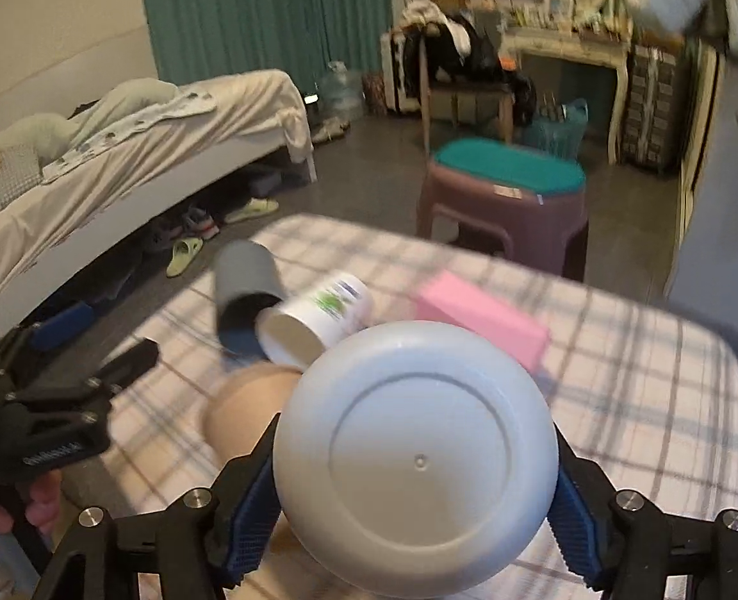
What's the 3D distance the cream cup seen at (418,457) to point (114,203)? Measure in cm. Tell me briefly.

They're about 150.3 cm apart.

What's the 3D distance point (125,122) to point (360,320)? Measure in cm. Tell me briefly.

They're about 163.0 cm apart.

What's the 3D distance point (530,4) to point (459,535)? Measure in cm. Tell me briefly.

They're about 281.1 cm apart.

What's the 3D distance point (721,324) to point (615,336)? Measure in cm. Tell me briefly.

They're about 103.6 cm apart.

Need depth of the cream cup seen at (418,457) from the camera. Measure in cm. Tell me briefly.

The depth is 8.3 cm.

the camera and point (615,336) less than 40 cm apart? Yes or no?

yes

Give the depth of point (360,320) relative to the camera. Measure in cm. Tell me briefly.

32.4 cm or so.

